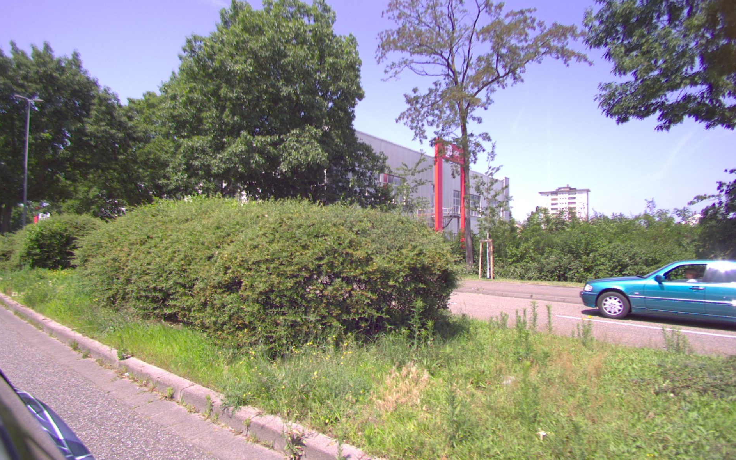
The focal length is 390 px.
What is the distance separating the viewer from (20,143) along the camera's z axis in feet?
90.9

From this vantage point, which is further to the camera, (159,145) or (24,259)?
(159,145)

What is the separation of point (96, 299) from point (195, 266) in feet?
11.2

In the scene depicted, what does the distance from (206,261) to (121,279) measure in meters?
2.57

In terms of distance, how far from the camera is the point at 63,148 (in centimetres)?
3086

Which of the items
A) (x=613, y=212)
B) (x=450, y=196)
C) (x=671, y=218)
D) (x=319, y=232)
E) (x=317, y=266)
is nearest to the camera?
(x=317, y=266)

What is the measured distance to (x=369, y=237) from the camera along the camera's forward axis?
4.52 m

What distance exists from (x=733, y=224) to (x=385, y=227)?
1733 centimetres

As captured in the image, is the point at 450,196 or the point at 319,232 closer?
the point at 319,232

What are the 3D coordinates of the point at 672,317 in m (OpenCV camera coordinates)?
(6.47, 1.80, 8.40)

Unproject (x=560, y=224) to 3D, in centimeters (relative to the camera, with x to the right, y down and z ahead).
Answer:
(1494, -44, 3055)

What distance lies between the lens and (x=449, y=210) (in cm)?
5154

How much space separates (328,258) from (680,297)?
324 inches

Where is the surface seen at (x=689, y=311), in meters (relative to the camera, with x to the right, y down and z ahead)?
(6.69, 1.64, 8.25)

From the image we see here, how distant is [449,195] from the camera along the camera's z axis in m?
51.6

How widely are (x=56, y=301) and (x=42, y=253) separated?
23.8 ft

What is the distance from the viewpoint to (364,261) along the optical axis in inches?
171

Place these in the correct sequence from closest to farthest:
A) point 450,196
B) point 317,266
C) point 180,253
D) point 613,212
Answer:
point 317,266 < point 180,253 < point 613,212 < point 450,196

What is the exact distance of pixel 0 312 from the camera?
8276 millimetres

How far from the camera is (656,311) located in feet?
28.3

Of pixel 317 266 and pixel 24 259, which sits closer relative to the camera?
pixel 317 266

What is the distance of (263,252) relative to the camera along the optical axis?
4251mm

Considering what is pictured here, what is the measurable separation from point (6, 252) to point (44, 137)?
1567 cm
